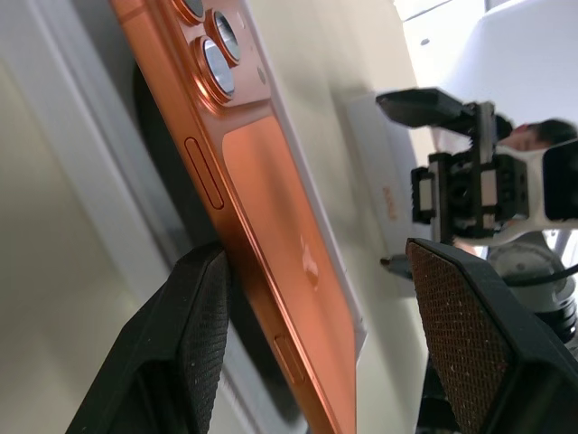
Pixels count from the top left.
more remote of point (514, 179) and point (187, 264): point (514, 179)
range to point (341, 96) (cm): 31.9
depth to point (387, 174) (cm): 33.2
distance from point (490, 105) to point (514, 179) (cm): 4.4
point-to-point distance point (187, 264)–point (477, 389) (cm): 6.5
